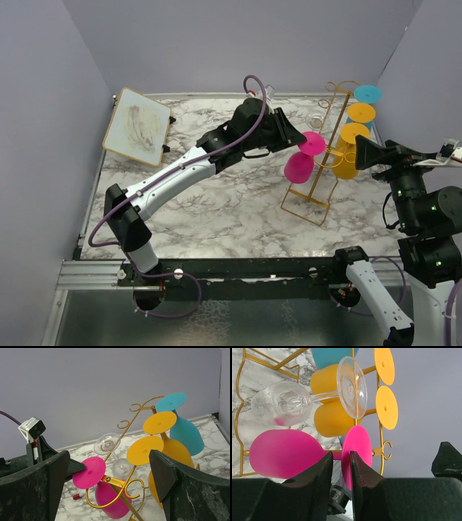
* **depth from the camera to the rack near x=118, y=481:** 250 mm.
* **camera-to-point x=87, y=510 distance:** 606 mm.
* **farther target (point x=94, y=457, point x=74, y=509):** Point x=74, y=509.
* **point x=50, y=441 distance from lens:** 1047 mm.
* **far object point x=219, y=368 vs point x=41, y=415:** Point x=41, y=415.
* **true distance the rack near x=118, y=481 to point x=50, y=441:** 938 mm.
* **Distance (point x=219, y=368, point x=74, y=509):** 885 mm.
